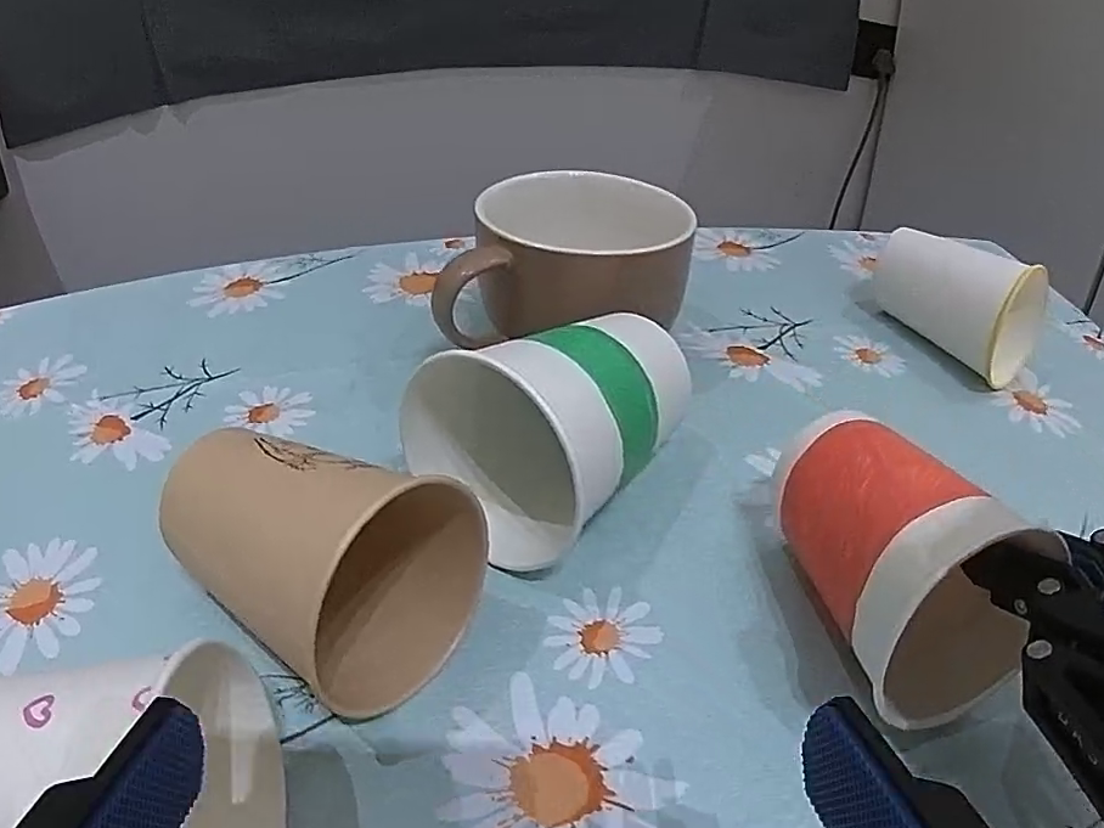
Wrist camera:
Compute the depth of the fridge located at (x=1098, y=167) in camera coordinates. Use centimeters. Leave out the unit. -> 55.9
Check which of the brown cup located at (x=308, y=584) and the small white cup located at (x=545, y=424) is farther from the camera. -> small white cup
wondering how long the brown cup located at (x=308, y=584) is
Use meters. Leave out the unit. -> 0.098
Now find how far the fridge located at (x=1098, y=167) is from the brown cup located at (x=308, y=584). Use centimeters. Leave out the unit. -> 88.2
